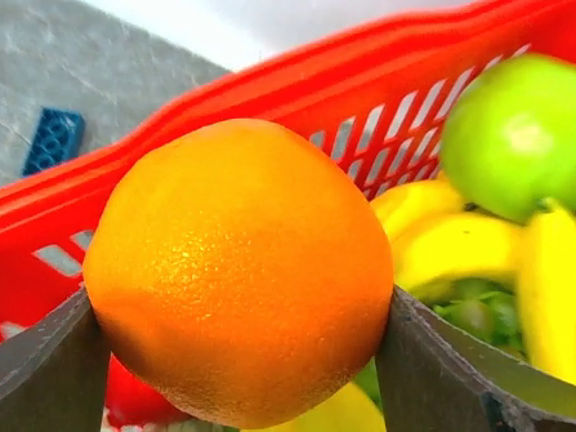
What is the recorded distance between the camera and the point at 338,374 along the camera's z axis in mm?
120

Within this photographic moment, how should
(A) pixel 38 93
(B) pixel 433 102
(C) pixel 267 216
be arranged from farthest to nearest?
(A) pixel 38 93 → (B) pixel 433 102 → (C) pixel 267 216

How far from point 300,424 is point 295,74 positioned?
13.1cm

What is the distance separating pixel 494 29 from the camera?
0.245m

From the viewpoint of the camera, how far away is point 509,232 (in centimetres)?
26.3

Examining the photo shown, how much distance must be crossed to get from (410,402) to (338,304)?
0.025 m

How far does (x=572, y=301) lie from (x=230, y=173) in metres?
0.179

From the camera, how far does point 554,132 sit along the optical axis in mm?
239

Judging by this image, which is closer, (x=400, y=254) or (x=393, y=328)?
(x=393, y=328)

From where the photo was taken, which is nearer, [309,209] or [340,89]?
[309,209]

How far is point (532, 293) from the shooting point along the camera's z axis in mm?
241

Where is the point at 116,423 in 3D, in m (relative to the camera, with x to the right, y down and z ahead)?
(-0.085, 0.103, 0.267)

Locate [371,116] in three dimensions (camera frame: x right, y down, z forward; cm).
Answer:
(4.3, -5.1, 29.3)

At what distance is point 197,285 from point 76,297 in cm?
3.7

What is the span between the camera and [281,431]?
7.49 inches

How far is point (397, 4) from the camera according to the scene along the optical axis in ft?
1.293

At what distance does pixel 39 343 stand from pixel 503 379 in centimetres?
7.8

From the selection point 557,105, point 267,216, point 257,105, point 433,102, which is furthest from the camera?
point 433,102

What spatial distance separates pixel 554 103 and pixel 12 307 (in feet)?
0.784

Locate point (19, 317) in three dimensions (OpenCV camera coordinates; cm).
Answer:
(-11.1, 4.2, 22.2)

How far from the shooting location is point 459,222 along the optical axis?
265 mm

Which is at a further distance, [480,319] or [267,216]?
[480,319]

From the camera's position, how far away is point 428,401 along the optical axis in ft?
0.338
